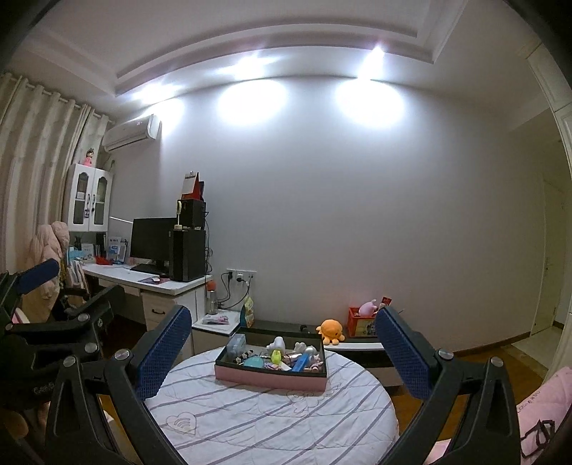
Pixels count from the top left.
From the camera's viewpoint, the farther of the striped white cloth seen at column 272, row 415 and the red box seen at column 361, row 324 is the red box.
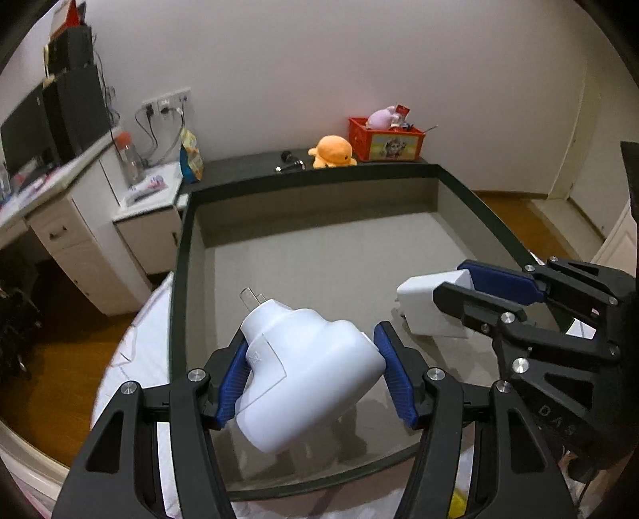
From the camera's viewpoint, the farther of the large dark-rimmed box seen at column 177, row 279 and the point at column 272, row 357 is the large dark-rimmed box seen at column 177, row 279.
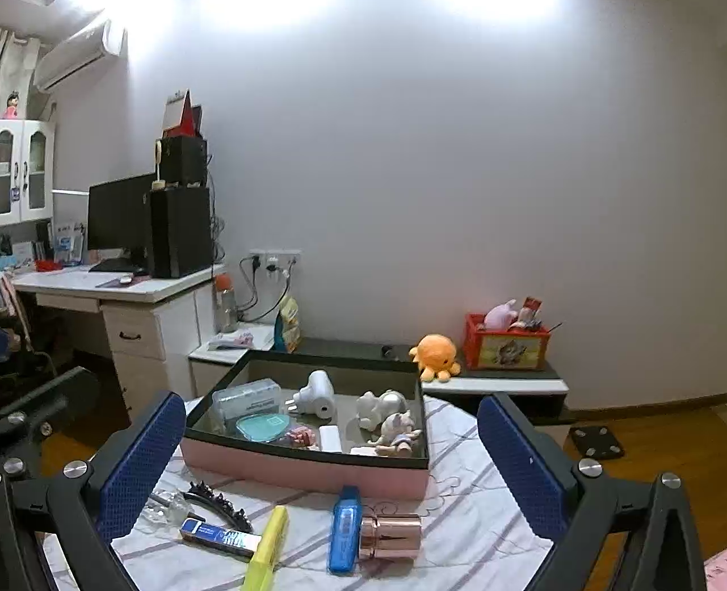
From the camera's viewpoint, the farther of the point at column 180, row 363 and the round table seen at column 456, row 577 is the point at column 180, row 363.
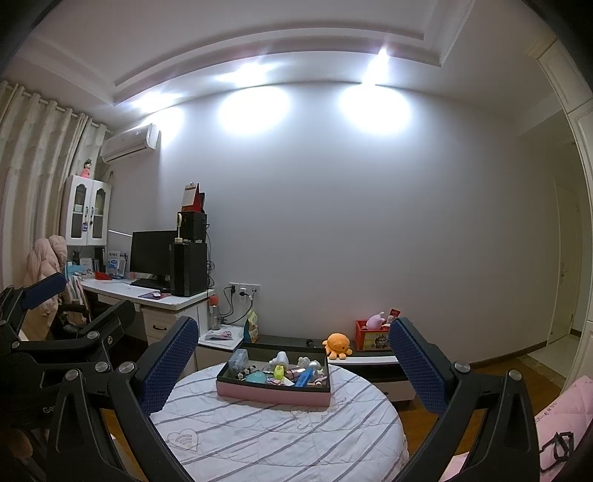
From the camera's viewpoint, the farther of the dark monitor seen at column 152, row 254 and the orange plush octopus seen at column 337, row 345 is the dark monitor.
